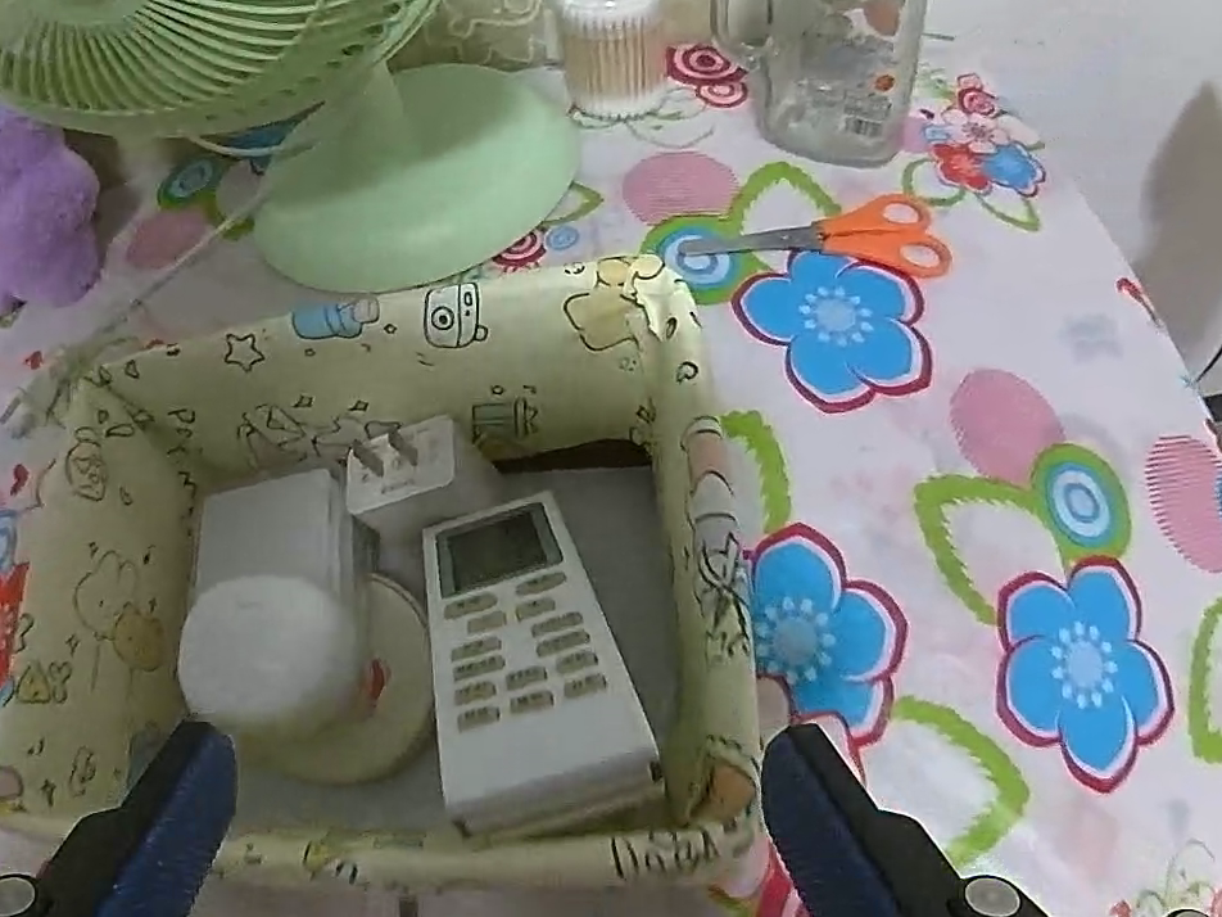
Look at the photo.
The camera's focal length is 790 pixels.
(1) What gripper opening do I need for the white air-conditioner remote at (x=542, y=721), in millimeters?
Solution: roughly 43 mm
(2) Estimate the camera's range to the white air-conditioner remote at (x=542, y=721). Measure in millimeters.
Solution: roughly 162 mm
